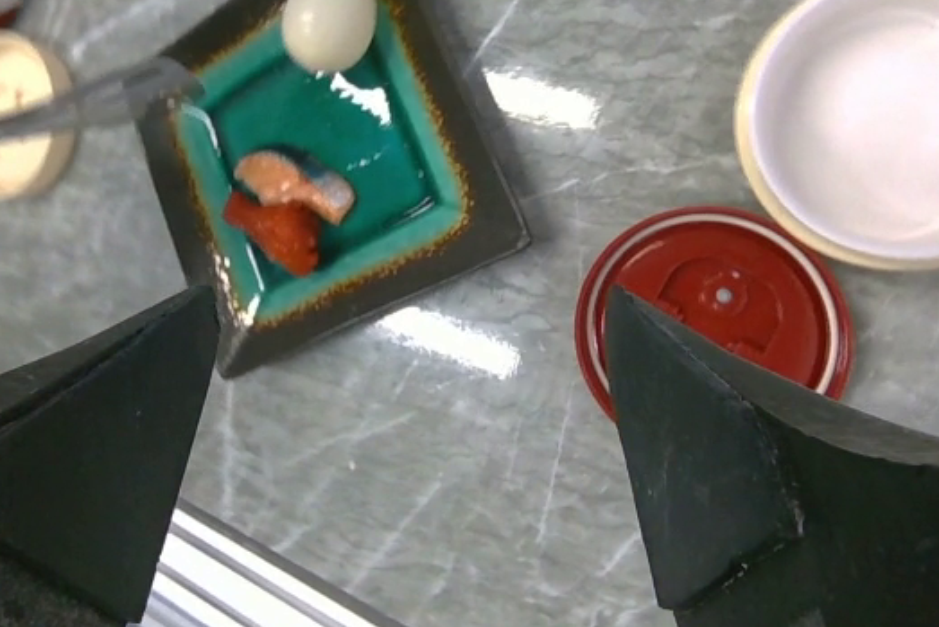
From where this photo was taken, how far away is the egg? (Unit: inches) Reply in plain English.
The camera is 14.2 inches from the egg.

Do we move right or left to line up with the teal dish near (388, 121)? Reply in plain English.
Hmm, left.

The red lid — how far ahead of the fingertips along the approach axis? (Unit: inches) Reply in plain English.
I'd say 4.3 inches.

Along the direction of approach, how far does the white bowl near (862, 117) lie ahead of the tips? (Unit: inches) Reply in plain English.
Approx. 5.5 inches.

